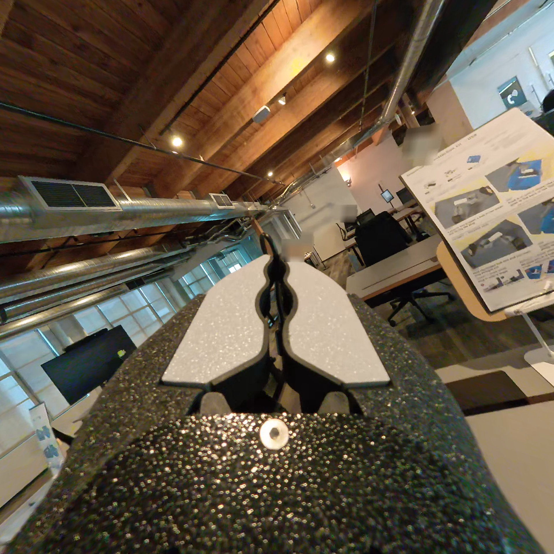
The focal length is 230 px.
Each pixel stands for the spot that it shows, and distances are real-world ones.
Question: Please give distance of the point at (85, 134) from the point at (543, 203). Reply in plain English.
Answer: From the point at (85, 134) to the point at (543, 203) it is 351 centimetres.

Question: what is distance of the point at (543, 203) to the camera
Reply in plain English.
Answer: The image puts the point at (543, 203) at a depth of 52 centimetres.

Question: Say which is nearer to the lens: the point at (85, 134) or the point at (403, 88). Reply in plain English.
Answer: Comparing the point at (85, 134) and the point at (403, 88), the smaller distance from the camera belongs to the point at (85, 134).

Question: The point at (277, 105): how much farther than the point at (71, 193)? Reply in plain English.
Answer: The front-to-back separation from the point at (71, 193) back to the point at (277, 105) is 185 centimetres.

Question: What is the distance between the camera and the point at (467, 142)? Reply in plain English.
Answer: The estimated depth of the point at (467, 142) from the camera is 61 centimetres.

